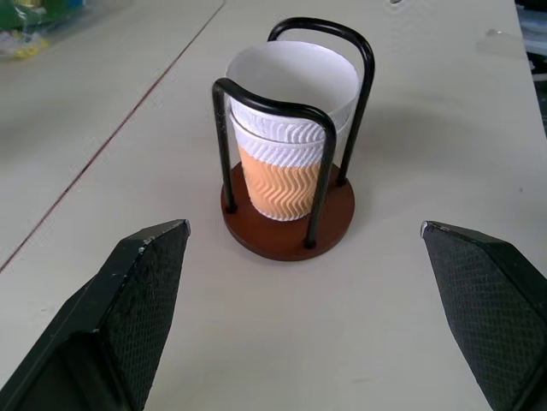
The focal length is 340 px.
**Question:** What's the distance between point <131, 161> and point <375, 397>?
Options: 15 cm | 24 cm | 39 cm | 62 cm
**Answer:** 24 cm

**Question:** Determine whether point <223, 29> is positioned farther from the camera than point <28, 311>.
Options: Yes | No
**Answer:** Yes

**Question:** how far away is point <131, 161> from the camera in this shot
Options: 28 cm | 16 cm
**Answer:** 28 cm

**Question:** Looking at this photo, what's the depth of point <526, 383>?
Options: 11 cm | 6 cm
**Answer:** 6 cm

